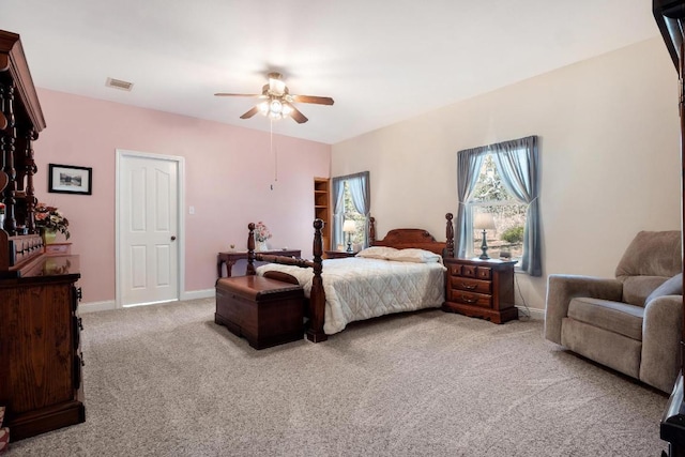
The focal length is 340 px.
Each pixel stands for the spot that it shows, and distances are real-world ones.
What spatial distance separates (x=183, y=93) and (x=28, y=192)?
6.77ft

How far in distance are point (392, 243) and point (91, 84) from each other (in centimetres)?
428

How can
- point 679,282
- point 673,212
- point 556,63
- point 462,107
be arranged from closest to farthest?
point 679,282
point 673,212
point 556,63
point 462,107

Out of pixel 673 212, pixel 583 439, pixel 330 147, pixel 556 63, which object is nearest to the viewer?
pixel 583 439

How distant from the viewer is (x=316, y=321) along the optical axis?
307cm

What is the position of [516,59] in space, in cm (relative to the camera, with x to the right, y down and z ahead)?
(173, -168, 341)

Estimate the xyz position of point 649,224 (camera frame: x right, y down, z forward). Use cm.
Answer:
(273, -4, 306)

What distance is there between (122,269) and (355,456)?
422 cm

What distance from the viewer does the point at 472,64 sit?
3518mm

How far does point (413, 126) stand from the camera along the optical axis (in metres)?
5.14

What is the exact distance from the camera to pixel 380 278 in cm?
360

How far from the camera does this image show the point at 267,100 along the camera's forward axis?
3.78m

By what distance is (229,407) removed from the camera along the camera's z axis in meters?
1.96

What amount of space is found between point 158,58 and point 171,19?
742 mm

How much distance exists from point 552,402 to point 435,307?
7.48ft

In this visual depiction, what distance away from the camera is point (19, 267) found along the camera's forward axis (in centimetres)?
178

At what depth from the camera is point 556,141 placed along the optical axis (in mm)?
3645

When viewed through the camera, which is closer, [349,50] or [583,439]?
[583,439]

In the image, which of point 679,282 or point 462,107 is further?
point 462,107

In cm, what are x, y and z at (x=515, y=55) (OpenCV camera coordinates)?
(167, -168, 333)

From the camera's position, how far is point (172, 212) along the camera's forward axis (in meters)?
4.96

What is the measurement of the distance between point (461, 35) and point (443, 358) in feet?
8.88

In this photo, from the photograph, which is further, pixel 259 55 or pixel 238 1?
pixel 259 55
